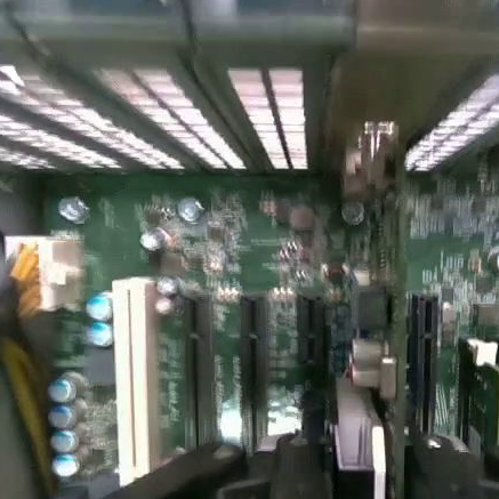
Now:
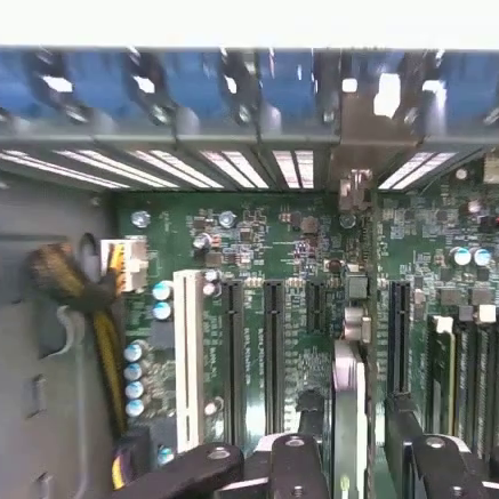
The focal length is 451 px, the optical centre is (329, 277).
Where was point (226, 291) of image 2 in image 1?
[188, 308]
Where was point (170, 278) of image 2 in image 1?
[109, 289]
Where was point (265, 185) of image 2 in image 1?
[241, 164]
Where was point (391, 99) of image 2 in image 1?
out of view
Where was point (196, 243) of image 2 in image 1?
[148, 243]
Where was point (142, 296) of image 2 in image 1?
[75, 314]
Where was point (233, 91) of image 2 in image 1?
out of view
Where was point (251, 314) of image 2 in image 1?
[223, 338]
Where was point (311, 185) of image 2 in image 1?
[303, 164]
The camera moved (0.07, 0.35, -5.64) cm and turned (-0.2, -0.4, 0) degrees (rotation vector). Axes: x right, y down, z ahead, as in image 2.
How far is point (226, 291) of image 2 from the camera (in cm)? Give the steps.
Same point in image 1: (188, 308)
Lens distortion: small
Corrected for the turn = (188, 308) rotated by (0.2, 0.4, 0) degrees = (191, 306)
Disparity in x = 191 - 226 = -35 px
Pixels from centre = 191 - 329 = -138 px
Depth = (focal length * move right - pixels from centre * move ahead) / disparity = (451 * 0.07 - (-138) * (-5.64)) / (-35) = (31.57 - 778.32) / (-35) = -746.75 / (-35) = 21.3 cm
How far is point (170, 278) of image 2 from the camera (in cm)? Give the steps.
Same point in image 1: (109, 289)
Lens distortion: small
Corrected for the turn = (109, 289) rotated by (0.2, 0.4, 0) degrees = (113, 287)
Disparity in x = 113 - 170 = -57 px
Pixels from centre = 113 - 329 = -216 px
Depth = (focal length * move right - pixels from centre * move ahead) / disparity = (451 * 0.07 - (-216) * (-5.64)) / (-57) = (31.57 - 1218.24) / (-57) = -1186.67 / (-57) = 20.8 cm
